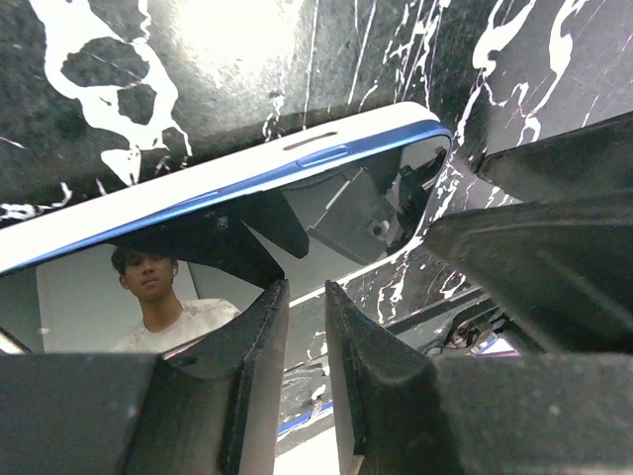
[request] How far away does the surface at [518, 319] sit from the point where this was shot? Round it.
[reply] around 0.13 meters
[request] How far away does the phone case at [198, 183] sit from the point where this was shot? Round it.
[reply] around 0.10 meters
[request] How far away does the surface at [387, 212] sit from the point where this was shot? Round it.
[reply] around 0.15 meters
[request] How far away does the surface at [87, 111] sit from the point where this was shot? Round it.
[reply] around 0.09 meters
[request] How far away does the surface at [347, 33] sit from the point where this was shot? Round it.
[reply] around 0.11 meters
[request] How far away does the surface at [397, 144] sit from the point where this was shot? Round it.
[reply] around 0.12 meters
